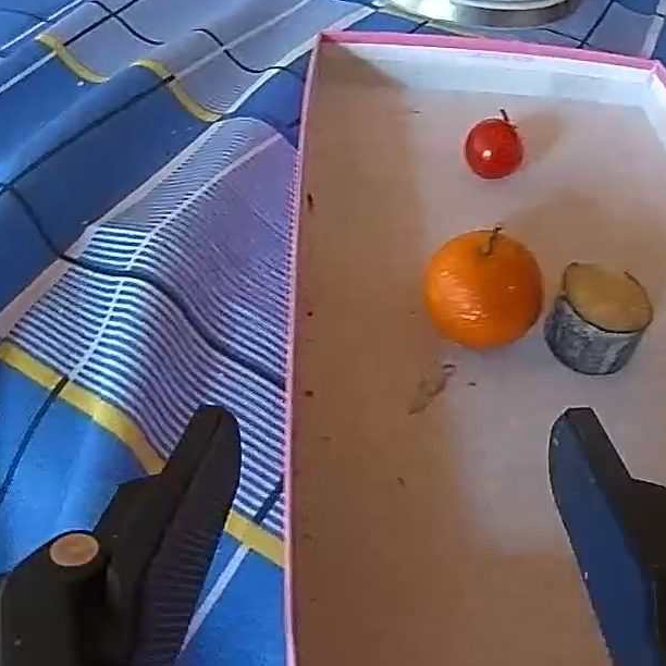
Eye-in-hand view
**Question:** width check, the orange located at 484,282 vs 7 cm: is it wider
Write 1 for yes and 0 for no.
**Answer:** 0

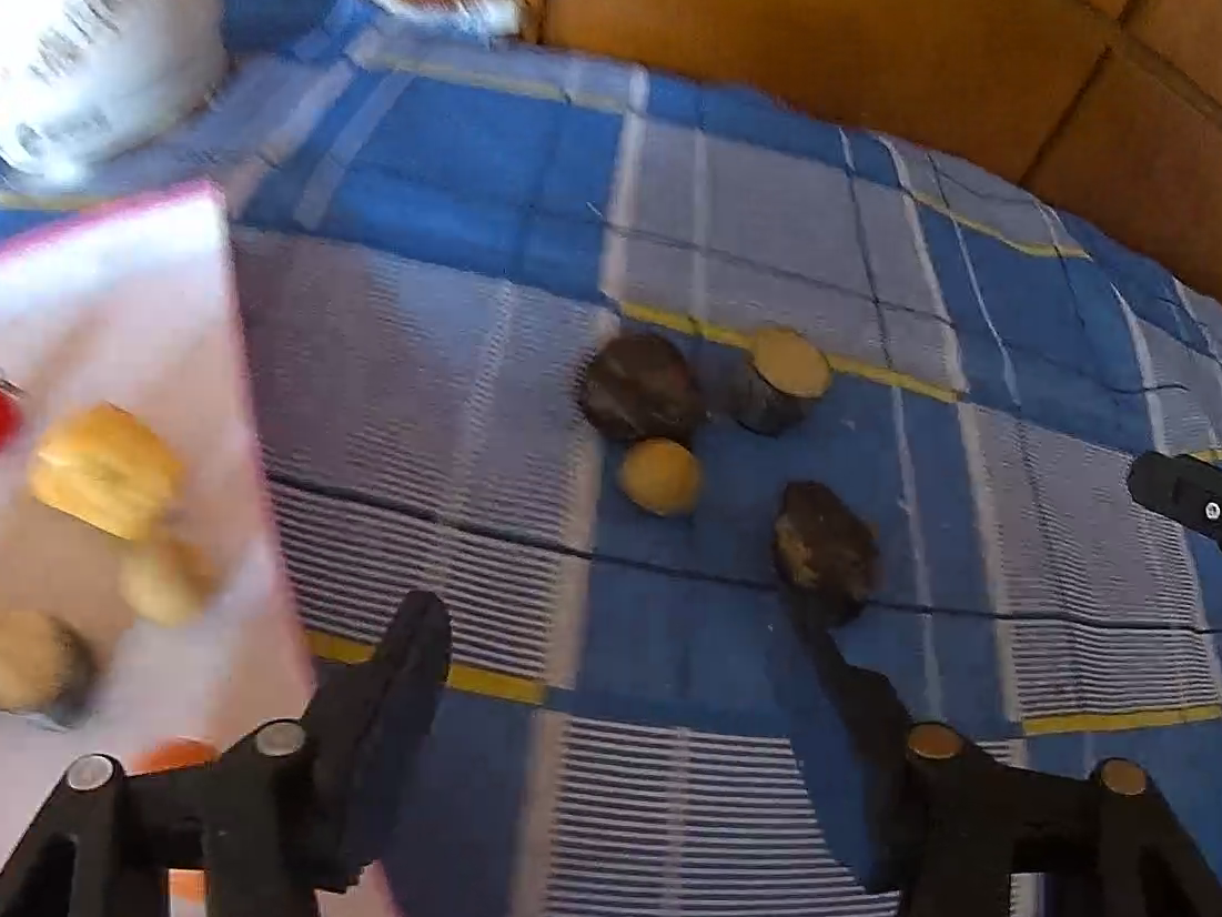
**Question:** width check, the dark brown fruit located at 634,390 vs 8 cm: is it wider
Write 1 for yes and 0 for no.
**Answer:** 0

